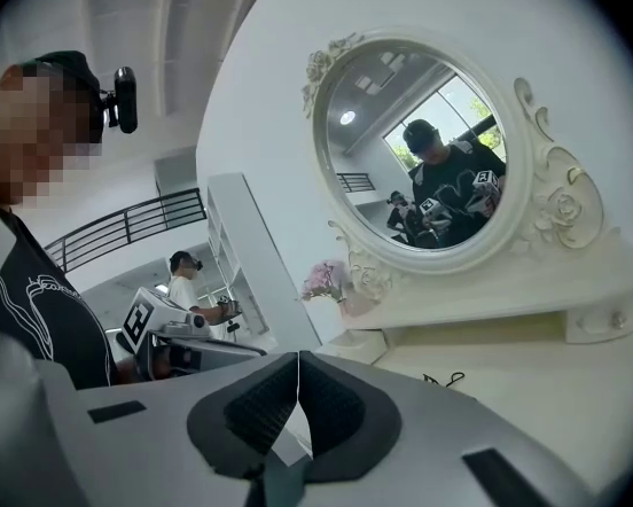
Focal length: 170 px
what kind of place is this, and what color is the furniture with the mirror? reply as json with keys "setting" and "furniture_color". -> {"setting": "indoor room", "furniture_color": "white"}
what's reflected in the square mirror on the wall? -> the mirror is round, not square
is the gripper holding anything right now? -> no, its jaws don't seem to be holding anything.
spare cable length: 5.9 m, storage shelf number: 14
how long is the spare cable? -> 5.9 m
What distance is there between the spot at (443, 380) and point (239, 274)? Answer in metres. -> 1.172 m
If I drew a straight line from point (458, 264) to point (243, 236), how long would it be? Answer in metres. -> 0.996 m
